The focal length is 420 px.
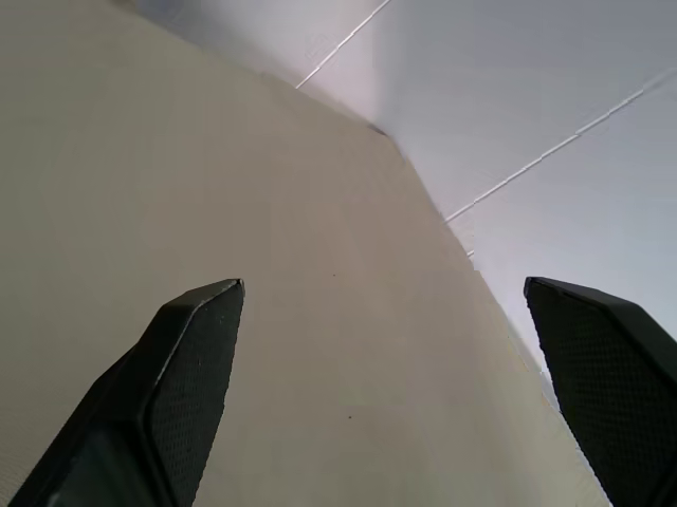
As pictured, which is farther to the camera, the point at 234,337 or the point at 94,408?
the point at 234,337

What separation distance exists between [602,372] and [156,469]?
7.6cm

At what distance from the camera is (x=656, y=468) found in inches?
2.49

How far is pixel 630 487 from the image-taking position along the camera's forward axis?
6.7 cm

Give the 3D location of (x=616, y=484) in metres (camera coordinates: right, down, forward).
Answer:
(0.047, 0.039, 0.070)

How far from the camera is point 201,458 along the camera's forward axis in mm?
76

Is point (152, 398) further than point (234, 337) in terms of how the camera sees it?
No

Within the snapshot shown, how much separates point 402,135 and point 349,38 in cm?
23.9

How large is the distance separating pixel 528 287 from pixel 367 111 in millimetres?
822

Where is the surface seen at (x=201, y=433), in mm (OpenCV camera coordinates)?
(-25, 33, 76)

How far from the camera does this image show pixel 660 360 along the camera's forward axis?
0.207 ft

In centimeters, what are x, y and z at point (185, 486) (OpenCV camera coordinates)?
(-2.6, 3.9, 6.8)

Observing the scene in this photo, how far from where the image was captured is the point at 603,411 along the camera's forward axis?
0.240 ft

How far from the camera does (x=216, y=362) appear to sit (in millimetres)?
84

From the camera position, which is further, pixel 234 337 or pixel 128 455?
pixel 234 337

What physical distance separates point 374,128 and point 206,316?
0.839 m

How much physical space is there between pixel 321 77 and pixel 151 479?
940 millimetres

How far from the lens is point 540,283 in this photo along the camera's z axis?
0.319 feet

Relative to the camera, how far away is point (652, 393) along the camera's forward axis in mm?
63

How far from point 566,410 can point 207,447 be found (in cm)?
7.3

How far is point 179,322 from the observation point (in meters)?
0.071
